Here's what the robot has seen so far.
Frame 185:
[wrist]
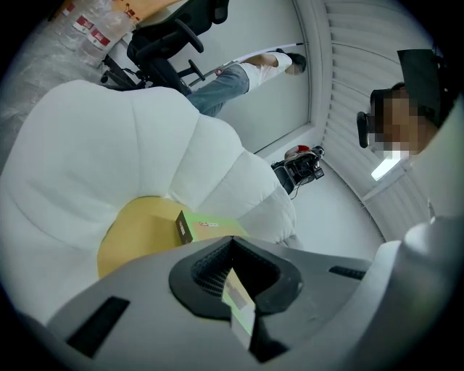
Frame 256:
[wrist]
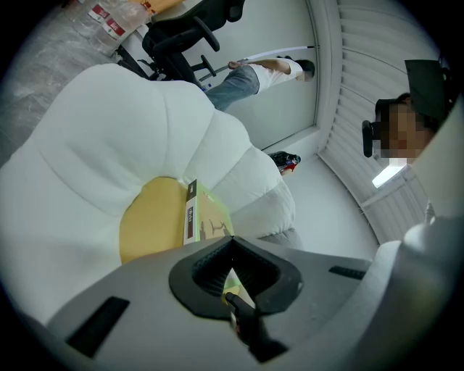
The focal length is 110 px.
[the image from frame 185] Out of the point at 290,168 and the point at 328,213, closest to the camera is the point at 290,168.
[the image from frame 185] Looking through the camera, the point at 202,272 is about 6.3 centimetres away.
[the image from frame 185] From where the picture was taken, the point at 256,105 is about 138.0 centimetres away.
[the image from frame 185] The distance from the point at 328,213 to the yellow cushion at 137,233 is 283.0 centimetres.
